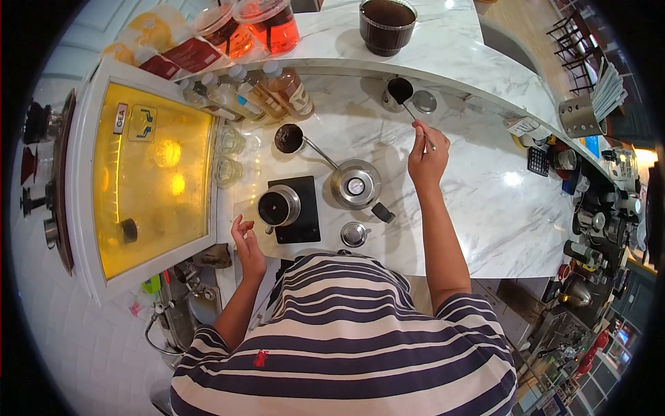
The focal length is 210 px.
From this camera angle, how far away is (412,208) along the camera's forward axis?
1.873 ft

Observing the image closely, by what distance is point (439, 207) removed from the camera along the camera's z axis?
38.1cm

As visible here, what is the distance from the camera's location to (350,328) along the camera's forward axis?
243 mm

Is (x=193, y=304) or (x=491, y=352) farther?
(x=193, y=304)

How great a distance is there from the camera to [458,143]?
526 millimetres

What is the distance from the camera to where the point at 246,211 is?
1.993ft

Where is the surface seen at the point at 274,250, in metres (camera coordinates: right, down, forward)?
(-0.191, 0.105, 0.623)

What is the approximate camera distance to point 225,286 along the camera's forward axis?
67.1 cm

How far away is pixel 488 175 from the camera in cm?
53.3

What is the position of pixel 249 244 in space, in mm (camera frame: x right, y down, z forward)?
(-197, 64, 446)

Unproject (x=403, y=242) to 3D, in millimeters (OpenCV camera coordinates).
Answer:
(189, 77, 590)

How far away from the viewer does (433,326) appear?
0.25 meters

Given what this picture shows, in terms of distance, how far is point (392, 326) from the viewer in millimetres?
238

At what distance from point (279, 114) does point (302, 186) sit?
8.76 inches

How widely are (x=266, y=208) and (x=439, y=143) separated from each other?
1.243 ft

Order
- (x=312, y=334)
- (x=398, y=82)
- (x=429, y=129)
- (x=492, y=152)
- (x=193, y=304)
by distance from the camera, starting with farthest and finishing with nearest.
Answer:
(x=193, y=304), (x=492, y=152), (x=398, y=82), (x=429, y=129), (x=312, y=334)

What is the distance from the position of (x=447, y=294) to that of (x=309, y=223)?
38.6 centimetres

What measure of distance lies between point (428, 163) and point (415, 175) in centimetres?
3.9

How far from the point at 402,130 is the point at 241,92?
43.1cm

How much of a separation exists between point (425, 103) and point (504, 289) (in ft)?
3.46

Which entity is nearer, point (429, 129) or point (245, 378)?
point (245, 378)

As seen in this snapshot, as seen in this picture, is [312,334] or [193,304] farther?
[193,304]

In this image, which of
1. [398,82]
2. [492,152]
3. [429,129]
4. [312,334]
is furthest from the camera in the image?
[492,152]
